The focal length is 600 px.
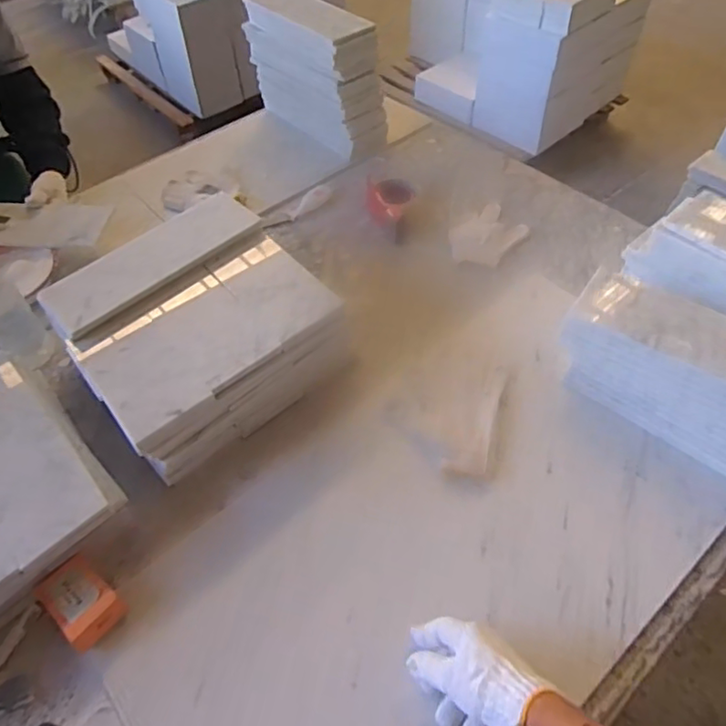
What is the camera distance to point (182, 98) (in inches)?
101.05

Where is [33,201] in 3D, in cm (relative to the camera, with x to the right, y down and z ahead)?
(-58.9, -29.1, 102.0)

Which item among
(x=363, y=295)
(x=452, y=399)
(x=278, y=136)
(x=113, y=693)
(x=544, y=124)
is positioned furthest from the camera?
(x=544, y=124)

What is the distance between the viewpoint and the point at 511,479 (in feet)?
2.508

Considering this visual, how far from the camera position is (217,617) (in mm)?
678

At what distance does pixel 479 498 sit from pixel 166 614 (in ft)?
1.254

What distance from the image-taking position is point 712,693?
135.8 centimetres

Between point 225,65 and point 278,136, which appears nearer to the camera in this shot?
point 278,136

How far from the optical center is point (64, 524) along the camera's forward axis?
0.653 metres

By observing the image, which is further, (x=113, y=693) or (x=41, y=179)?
(x=41, y=179)

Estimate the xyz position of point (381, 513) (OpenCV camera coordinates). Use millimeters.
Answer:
(21, 176, 738)

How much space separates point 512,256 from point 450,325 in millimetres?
178

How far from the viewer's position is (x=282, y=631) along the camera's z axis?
2.194 ft

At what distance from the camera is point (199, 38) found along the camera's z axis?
234.6 cm

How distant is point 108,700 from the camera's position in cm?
63.4

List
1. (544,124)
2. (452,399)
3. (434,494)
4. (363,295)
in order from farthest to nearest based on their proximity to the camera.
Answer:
(544,124) > (363,295) > (452,399) > (434,494)

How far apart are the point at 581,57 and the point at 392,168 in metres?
1.406

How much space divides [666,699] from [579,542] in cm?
86.6

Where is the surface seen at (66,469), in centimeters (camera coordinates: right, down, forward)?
(-34.2, 11.9, 68.7)

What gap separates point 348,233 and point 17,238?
0.594 m

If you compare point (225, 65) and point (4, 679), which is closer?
point (4, 679)

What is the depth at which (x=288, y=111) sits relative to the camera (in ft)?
4.044

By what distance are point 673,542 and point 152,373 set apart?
24.85 inches
